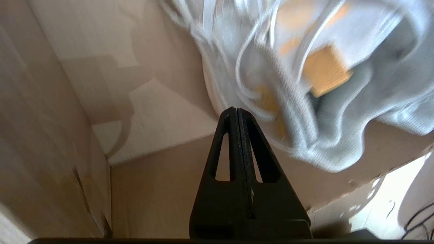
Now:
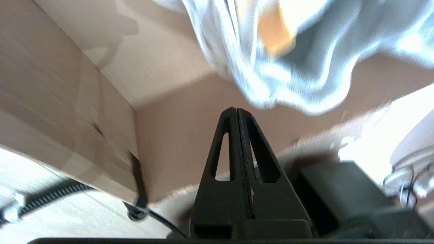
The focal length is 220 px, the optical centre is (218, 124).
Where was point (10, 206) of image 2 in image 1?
out of view
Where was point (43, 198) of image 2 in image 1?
out of view
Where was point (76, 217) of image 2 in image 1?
out of view
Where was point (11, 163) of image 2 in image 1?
out of view
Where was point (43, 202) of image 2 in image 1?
out of view
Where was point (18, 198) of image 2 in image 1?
out of view
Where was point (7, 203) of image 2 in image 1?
out of view
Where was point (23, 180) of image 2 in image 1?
out of view
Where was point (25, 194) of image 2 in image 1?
out of view
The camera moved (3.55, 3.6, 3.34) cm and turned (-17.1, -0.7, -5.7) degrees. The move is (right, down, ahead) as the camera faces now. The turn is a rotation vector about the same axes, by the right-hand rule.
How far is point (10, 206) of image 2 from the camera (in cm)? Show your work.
In image 1: out of view, so can't triangulate
Estimated depth ~ 32.6 cm
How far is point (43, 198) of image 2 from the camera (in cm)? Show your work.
In image 1: out of view, so can't triangulate
Estimated depth ~ 33.0 cm
